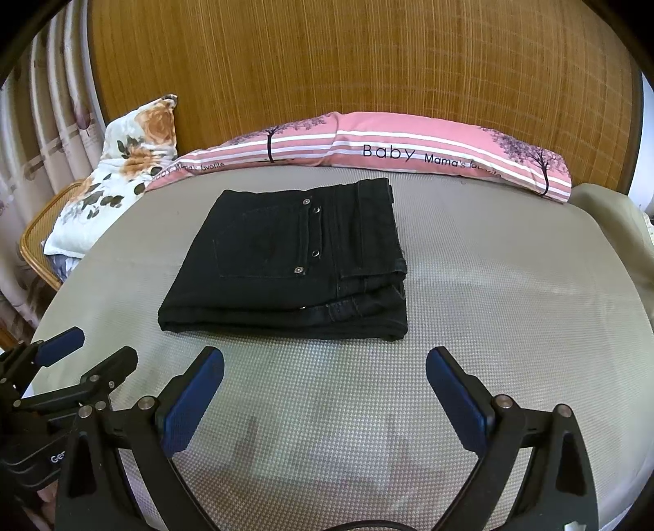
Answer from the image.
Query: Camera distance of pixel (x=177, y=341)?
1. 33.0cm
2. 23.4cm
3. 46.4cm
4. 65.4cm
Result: 2.
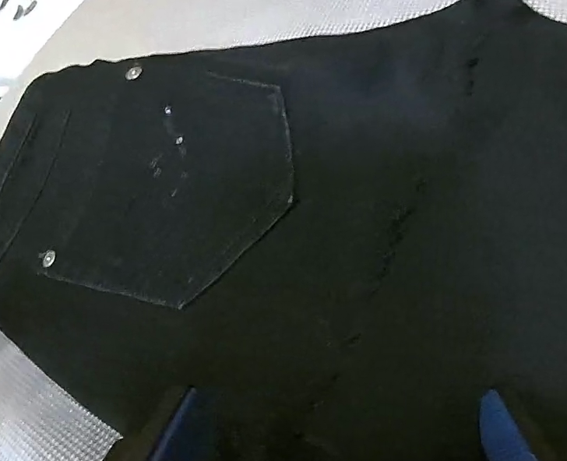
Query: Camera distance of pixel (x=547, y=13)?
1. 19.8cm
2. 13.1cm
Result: 1.
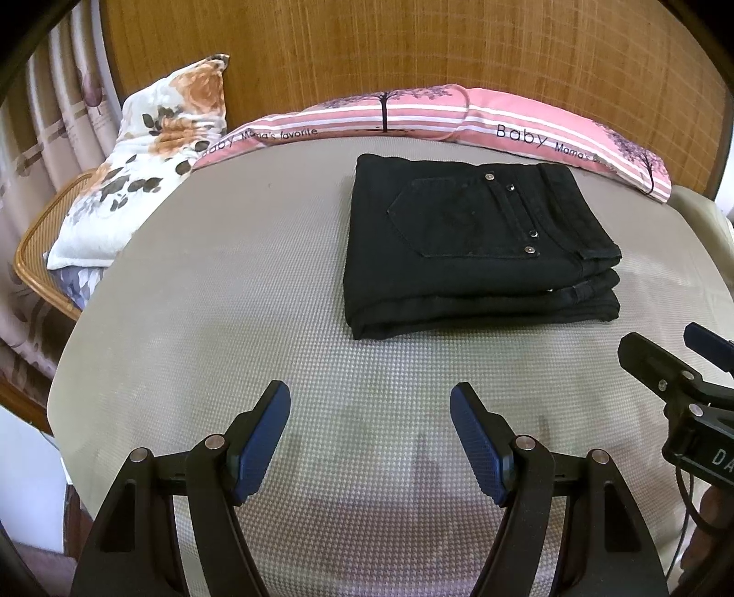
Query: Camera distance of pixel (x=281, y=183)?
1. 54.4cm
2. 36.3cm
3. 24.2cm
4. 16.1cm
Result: 2.
